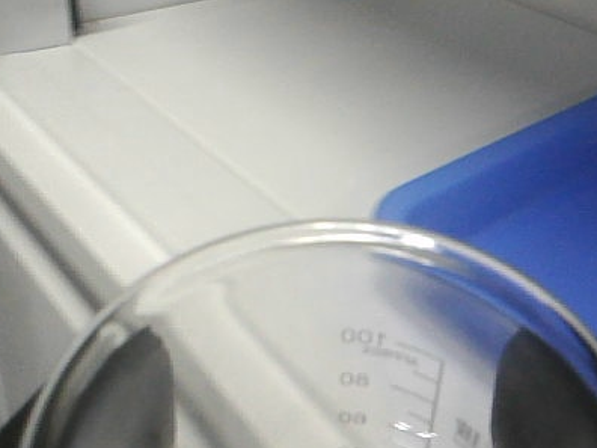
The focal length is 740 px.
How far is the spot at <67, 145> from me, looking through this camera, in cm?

I'd estimate 40.6 centimeters.

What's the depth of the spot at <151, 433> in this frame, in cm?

Estimated at 10.8 centimeters.

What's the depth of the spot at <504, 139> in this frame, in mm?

Roughly 371 millimeters.

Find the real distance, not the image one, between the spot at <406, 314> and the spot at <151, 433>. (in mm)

My estimate is 41 millimeters.

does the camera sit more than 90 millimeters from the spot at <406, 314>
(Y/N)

Y

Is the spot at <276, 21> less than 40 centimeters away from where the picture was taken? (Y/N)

N

